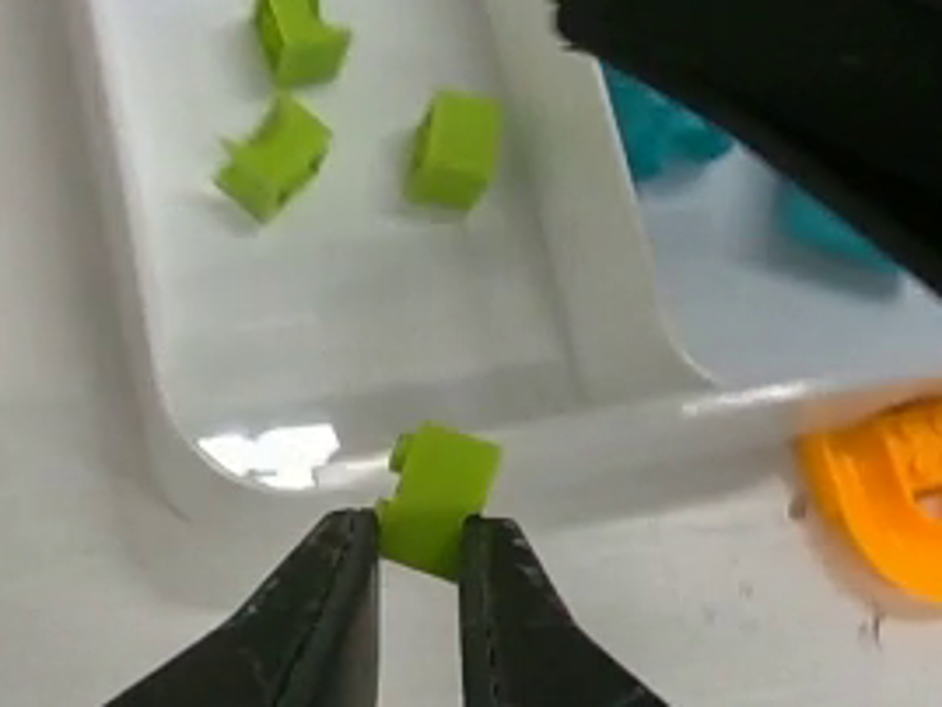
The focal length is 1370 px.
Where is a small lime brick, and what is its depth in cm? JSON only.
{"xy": [435, 484], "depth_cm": 15.1}
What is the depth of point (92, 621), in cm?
22.5
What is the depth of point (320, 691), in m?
0.096
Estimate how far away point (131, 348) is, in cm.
23.5
